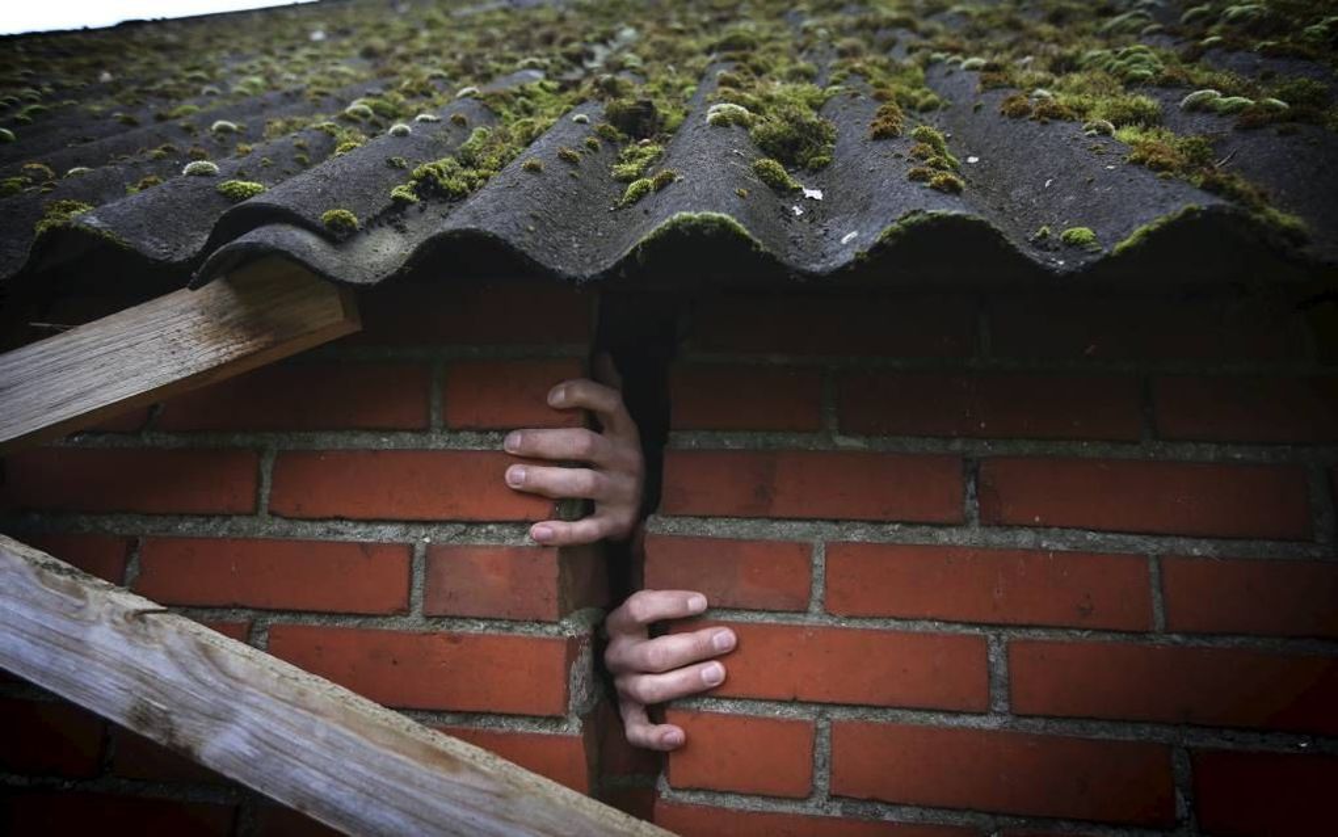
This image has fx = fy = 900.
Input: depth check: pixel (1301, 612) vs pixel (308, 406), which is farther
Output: It's pixel (308, 406).
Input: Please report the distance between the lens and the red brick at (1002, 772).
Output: That's 0.586 metres.
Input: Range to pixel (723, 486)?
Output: I'd say 0.634 metres.
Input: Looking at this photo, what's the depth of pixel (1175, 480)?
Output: Maybe 0.597 metres.
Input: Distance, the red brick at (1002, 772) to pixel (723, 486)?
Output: Estimated: 0.261 metres.
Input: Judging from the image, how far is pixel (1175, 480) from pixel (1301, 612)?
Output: Straight line: 0.108 metres.
